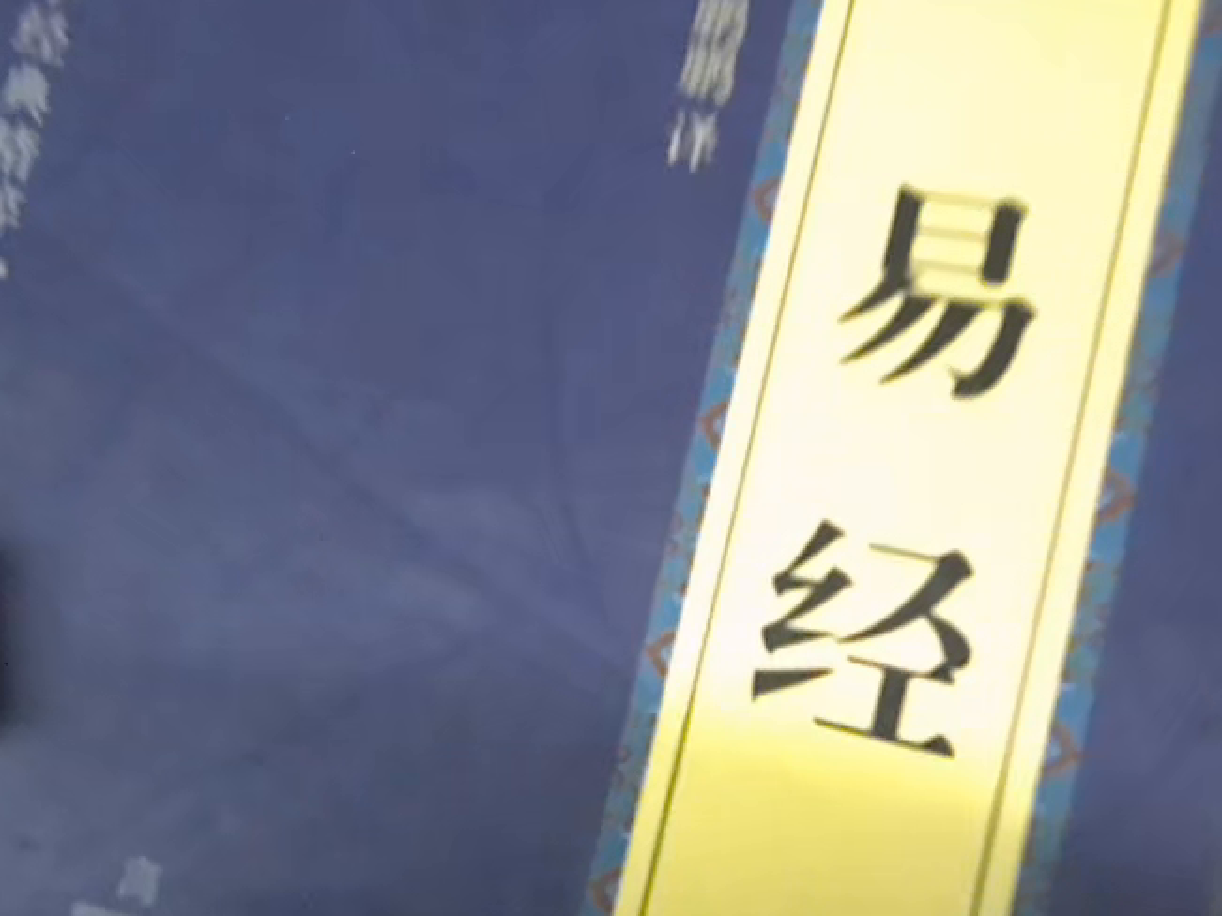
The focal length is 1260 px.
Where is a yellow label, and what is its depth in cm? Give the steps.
Pixel: (999, 62)
Edge pixels: (721, 435), (1095, 515)
Span in the image = √((1095 - 721)² + (515 - 435)²) = 382 px
Actual span ≈ 3.0 cm
Distance from the camera = focal length · actual span / span in the image = 1260 · 3.0 / 382 = 9.9 cm
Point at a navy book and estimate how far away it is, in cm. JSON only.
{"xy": [549, 305], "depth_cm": 10.8}
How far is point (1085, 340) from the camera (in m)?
0.10
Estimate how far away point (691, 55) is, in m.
0.11
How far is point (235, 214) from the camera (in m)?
0.11
